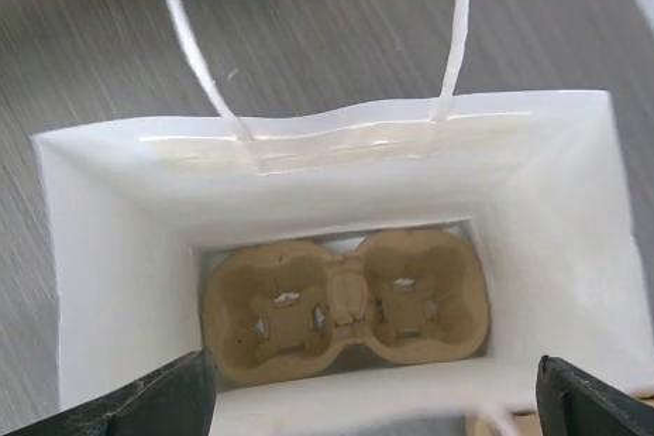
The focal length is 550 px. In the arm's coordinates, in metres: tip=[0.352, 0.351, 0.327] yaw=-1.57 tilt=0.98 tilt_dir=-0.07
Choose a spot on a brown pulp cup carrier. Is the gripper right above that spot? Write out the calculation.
Brown pulp cup carrier: pixel (286, 304)
Where the gripper would land: (338, 361)
Error right in the image: about -0.042 m
Error up in the image: about 0.047 m
Image right, in the arm's axes = (cos(yaw), sin(yaw)) = (cos(-1.57), sin(-1.57)) = (0.001, -1.000)
Image up, in the arm's axes = (-sin(yaw), cos(yaw)) = (1.000, 0.001)
Move = error right * image right + error up * image up = -0.042 * (0.001, -1.000) + 0.047 * (1.000, 0.001) = (0.047, 0.042) m
Target = tip + move = (0.352, 0.351) + (0.047, 0.042) = (0.399, 0.393) m
Length of the move = sqrt(0.047^2 + 0.042^2) = 0.063 m
Lined up (within 0.02 m)? 0.063 >= 0.02, so no
